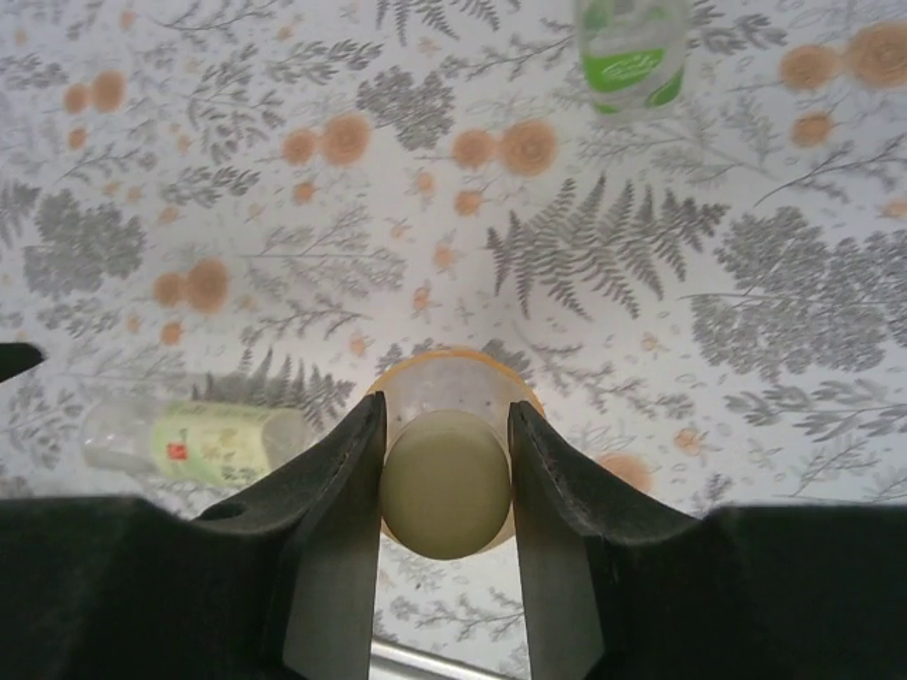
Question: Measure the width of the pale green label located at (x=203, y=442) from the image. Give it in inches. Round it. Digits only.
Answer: 2

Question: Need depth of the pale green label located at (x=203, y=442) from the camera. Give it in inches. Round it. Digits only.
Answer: 16

